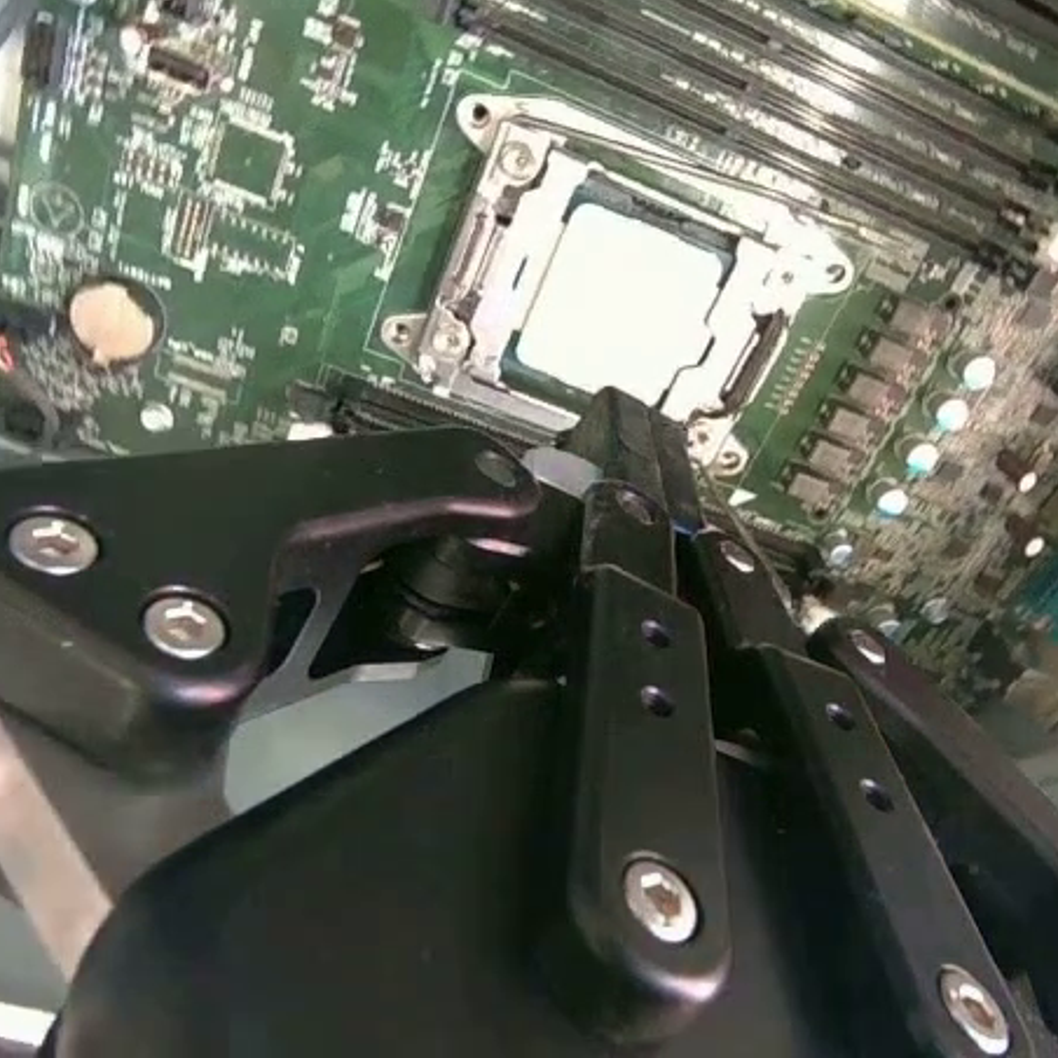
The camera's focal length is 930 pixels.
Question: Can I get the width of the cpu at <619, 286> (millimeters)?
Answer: 44 millimeters

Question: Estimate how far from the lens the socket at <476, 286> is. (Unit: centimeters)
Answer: 22.6 centimeters

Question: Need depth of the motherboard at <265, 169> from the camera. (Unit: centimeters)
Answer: 21.8 centimeters

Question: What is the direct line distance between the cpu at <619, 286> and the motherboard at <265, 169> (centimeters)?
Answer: 8.8 centimeters

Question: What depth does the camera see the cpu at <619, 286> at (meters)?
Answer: 0.225 meters

